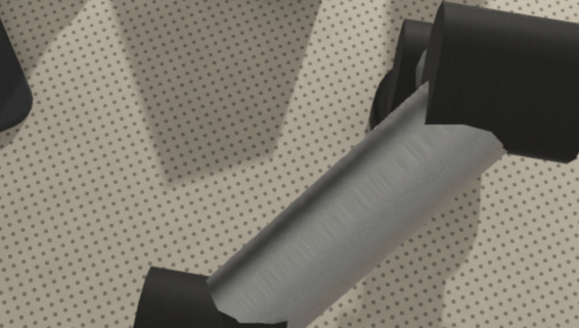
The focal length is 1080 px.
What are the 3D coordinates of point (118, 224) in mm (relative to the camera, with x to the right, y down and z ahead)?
(-141, 50, 886)

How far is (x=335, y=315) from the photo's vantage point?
870 millimetres

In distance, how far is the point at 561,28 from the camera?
56.9 cm

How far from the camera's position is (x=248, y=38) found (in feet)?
3.114

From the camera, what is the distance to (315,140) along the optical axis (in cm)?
92.0

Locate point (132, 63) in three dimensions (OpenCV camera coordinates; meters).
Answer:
(-0.137, -0.087, 0.935)

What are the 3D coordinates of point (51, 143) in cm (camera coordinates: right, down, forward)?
(-20.1, -1.7, 90.7)

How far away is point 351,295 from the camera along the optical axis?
876 mm

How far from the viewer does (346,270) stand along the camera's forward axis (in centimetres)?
58.5

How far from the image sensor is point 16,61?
36.22 inches

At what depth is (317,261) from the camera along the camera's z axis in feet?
1.902

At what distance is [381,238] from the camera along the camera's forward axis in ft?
1.906
